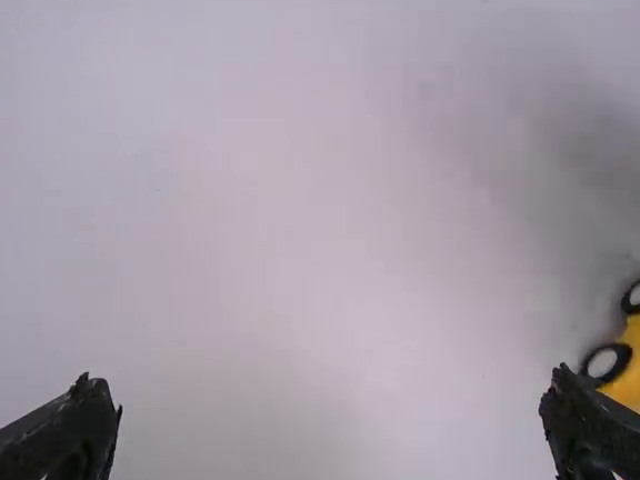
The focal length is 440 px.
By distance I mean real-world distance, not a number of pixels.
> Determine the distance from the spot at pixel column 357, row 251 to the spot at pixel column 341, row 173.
4.5 cm
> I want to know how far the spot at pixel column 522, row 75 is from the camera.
27.7 cm
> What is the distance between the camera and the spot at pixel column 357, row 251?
23.0 cm
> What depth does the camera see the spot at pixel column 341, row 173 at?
24.2 cm
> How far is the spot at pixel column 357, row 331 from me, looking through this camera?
21.7 cm
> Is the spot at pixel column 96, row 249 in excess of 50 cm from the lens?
no
